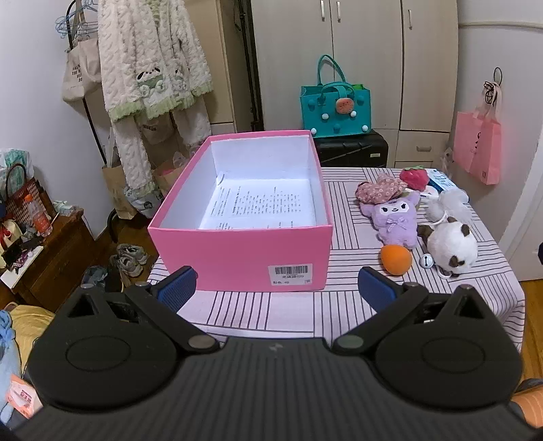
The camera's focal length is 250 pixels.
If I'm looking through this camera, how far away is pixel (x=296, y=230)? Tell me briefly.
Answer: In this image, the depth of pixel (x=296, y=230) is roughly 23.7 cm.
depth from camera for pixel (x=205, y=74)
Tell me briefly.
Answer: Measured from the camera, pixel (x=205, y=74) is 98.1 cm away.
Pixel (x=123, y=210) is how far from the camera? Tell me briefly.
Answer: Looking through the camera, pixel (x=123, y=210) is about 129.1 cm away.
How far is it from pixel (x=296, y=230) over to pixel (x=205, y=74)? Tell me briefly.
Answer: As the crow flies, pixel (x=296, y=230) to pixel (x=205, y=74) is 102.5 cm.
